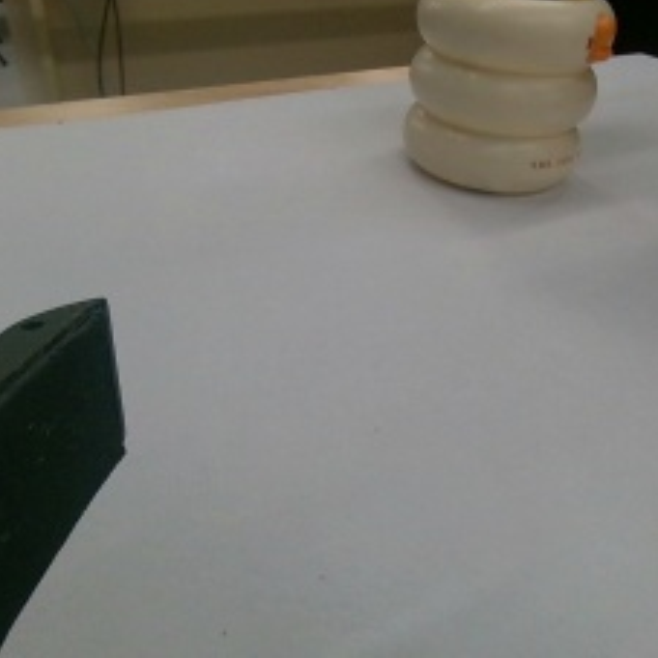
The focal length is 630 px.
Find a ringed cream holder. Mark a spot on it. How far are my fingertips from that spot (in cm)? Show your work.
Where the fingertips would meet: pixel (416, 352), depth ~ 11.4 cm
Ringed cream holder: pixel (500, 68), depth ~ 30.9 cm
Ahead = object depth - fingertip depth = 30.9 - 11.4 = 19.5 cm
Right of the fingertips ~ 5.8 cm
Down from the fingertips ~ -12.7 cm
Straight-line distance = sqrt(ahead**2 + right**2 + down**2) = sqrt(19.5**2 + 5.8**2 + (-12.7)**2) = 24.0 cm
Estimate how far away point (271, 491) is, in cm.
17.7
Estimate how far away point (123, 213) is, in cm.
30.1
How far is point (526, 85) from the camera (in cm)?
31.3
